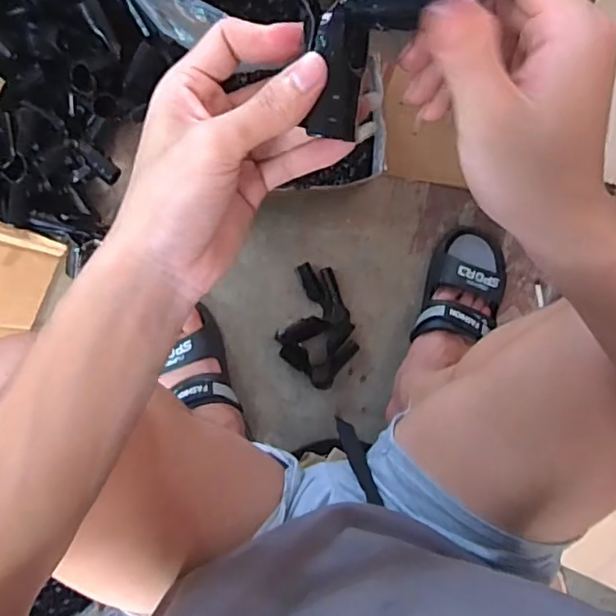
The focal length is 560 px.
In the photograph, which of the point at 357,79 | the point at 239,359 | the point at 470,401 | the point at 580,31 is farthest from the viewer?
the point at 239,359

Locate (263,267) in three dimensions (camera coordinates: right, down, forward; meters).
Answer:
(-0.060, -0.055, 0.760)

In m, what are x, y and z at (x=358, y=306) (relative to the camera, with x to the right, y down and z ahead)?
(0.071, -0.002, 0.784)

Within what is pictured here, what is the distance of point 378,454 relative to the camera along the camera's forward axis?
57.1 cm

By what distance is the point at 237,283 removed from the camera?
2.485 feet

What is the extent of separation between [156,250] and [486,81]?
0.160 metres

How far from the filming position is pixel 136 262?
265mm

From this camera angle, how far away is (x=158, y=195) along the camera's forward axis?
0.260m

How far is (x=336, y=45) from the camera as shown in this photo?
257mm

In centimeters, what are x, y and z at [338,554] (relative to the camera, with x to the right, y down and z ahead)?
(2.3, 18.5, 41.4)

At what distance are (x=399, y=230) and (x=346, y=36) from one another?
1.749 ft

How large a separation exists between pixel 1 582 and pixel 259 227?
1.739 ft

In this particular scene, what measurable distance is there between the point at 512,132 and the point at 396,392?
53.1cm

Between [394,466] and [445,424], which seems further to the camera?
[394,466]

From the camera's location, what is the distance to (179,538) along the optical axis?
42.6 centimetres

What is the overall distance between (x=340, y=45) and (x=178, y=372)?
520 mm

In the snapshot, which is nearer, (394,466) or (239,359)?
(394,466)

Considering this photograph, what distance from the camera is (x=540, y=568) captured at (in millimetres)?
477

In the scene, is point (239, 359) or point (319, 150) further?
point (239, 359)

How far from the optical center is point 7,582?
0.295 meters

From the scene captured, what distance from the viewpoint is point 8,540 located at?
28.8 cm

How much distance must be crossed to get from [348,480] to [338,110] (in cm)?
40.6

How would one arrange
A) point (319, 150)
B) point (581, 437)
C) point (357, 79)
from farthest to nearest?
point (581, 437) → point (319, 150) → point (357, 79)
